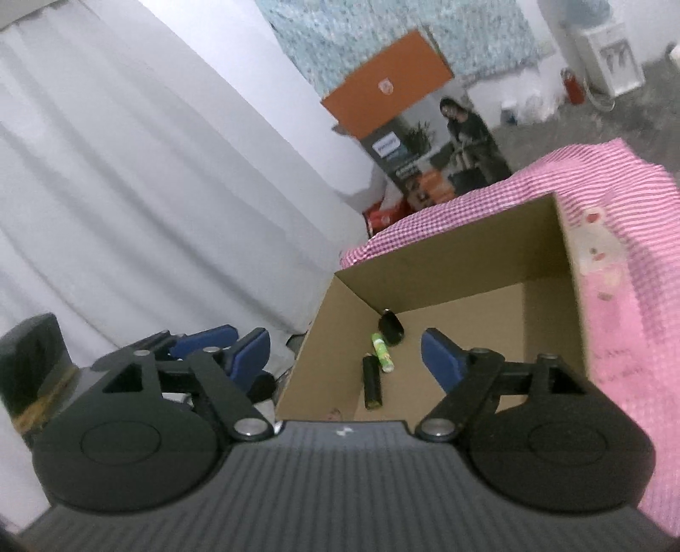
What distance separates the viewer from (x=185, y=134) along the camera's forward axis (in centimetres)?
130.5

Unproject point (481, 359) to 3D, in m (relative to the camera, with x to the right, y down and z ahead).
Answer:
(0.041, 0.030, 0.087)

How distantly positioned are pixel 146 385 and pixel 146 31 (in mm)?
1831

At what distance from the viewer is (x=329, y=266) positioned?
1692 mm

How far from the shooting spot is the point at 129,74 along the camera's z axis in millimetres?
1088

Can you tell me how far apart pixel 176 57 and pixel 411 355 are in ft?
5.308

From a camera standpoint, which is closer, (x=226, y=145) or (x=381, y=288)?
(x=381, y=288)

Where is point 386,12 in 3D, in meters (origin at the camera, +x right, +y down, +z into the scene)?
(0.216, -1.308, 1.279)

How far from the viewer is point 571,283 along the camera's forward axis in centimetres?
31.0

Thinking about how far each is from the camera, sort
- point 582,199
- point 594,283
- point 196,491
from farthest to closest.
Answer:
point 582,199, point 594,283, point 196,491

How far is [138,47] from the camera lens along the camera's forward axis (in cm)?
111.6

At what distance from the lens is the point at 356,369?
442 millimetres

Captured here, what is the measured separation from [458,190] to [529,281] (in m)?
0.961

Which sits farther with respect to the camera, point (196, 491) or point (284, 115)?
point (284, 115)

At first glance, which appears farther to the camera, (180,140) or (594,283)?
(180,140)

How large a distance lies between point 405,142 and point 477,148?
0.918 feet

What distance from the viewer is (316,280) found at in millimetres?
1646

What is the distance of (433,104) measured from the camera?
1.009 m

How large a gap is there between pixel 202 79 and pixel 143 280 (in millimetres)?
965

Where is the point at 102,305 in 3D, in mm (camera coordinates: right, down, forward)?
(-922, 172, 938)

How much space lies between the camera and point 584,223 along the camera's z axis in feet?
1.093

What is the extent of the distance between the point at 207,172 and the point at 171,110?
39.3cm

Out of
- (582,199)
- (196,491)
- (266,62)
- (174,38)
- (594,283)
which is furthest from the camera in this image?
(266,62)
